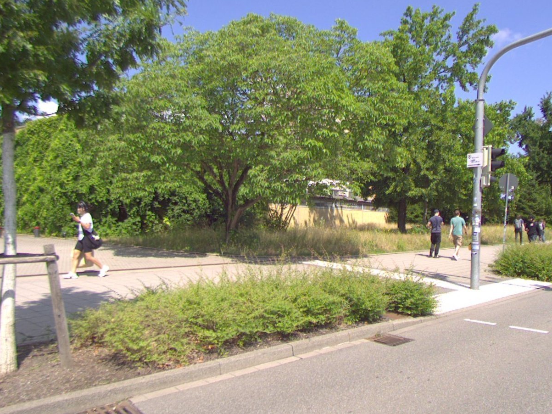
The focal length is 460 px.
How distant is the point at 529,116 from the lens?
198 ft

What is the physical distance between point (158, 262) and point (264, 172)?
3.81 m

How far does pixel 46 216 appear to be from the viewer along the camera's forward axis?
22.3 m

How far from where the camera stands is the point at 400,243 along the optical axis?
18969mm

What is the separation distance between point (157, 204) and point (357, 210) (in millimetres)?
22838

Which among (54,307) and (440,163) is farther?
(440,163)

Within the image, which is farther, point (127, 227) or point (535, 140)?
point (535, 140)

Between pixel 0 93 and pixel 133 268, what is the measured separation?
802 centimetres

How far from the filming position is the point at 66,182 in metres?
20.6

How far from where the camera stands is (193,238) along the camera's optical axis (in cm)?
1746

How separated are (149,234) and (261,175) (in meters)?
8.96

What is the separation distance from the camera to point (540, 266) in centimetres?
1209

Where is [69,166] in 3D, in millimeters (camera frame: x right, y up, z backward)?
(-9103, 1703, -20542)

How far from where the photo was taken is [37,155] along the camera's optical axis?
23.8 meters

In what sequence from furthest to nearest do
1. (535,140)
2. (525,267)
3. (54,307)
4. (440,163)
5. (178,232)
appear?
(535,140) → (440,163) → (178,232) → (525,267) → (54,307)

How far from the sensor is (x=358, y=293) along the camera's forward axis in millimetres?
6832

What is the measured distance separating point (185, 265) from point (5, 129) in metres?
8.19

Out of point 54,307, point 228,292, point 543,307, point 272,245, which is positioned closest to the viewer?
point 228,292

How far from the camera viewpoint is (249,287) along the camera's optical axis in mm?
6340

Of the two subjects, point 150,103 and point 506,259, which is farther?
point 506,259

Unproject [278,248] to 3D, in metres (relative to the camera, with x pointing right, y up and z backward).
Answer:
(0.10, -1.42, -16.18)

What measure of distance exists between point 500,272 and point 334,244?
5.97 metres

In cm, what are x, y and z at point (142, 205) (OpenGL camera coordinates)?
(-650, 5, -2255)
